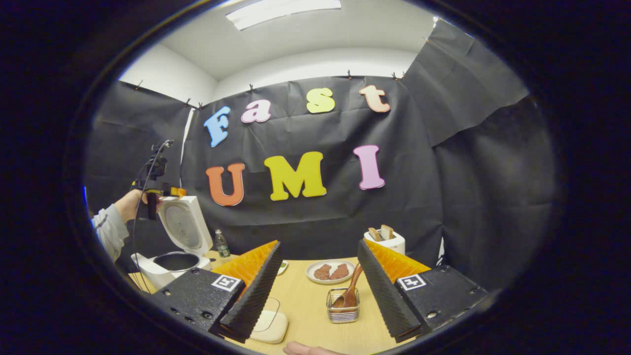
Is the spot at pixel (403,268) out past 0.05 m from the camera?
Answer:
Yes.
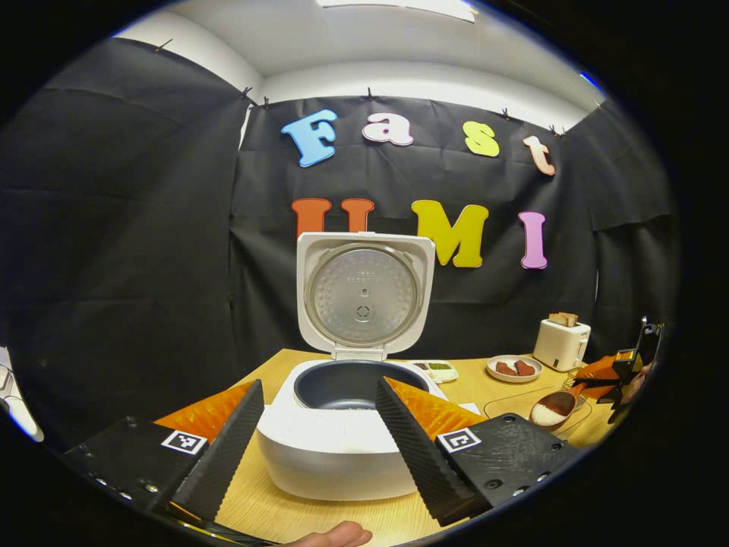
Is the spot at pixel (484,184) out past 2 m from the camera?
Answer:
No.
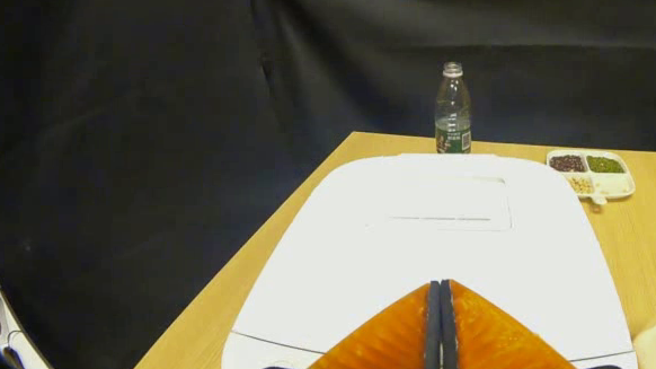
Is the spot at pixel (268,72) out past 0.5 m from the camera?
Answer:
Yes.
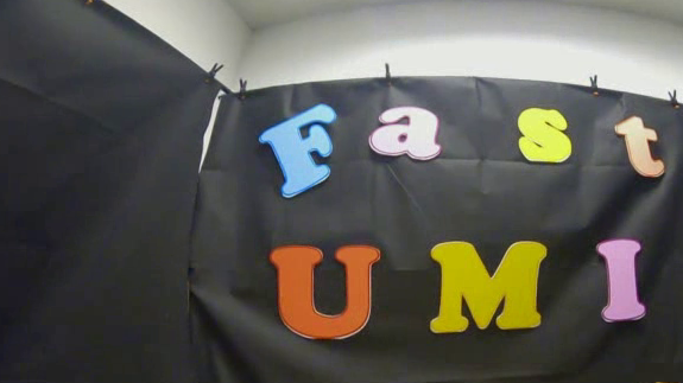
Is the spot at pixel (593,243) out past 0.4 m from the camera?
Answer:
Yes.
